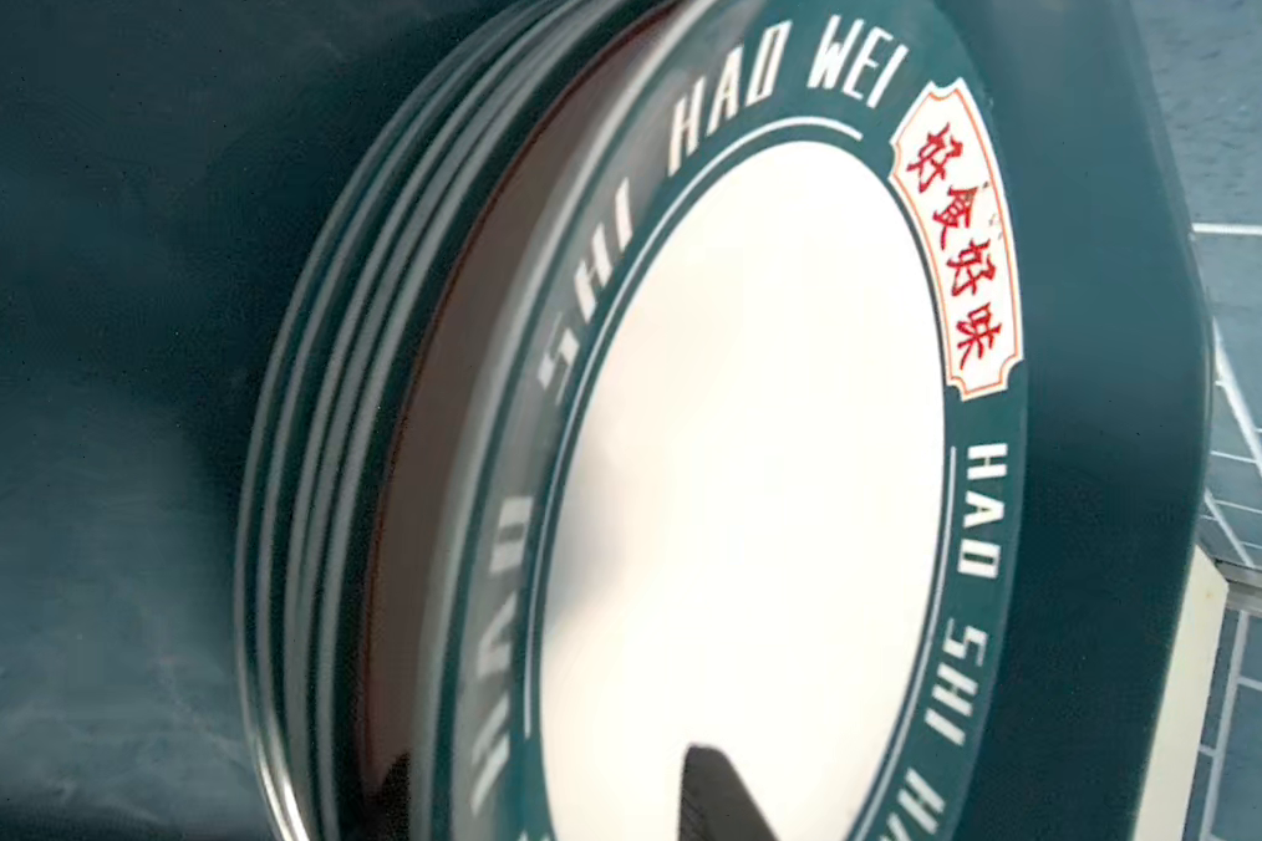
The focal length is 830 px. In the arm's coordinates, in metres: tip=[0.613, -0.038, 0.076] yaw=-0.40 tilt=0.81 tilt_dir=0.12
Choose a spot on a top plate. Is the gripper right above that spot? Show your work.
Top plate: at (748, 459)
Going straight down, the gripper lands at: (530, 780)
Offset right in the picture: about 0.072 m
Offset up in the picture: about 0.016 m
Picture right, in the arm's axes = (cos(yaw), sin(yaw)) = (cos(-0.40), sin(-0.40)) = (0.921, -0.389)
Picture up, in the arm's axes = (-sin(yaw), cos(yaw)) = (0.389, 0.921)
Move = offset right * picture right + offset up * picture up = 0.072 * (0.921, -0.389) + 0.016 * (0.389, 0.921) = (0.073, -0.013) m
Goal = tip + move = (0.613, -0.038) + (0.073, -0.013) = (0.686, -0.051) m
Distance to move = sqrt(0.073^2 + (-0.013)^2) = 0.074 m
Lined up (within 0.02 m)? 0.074 >= 0.02, so no
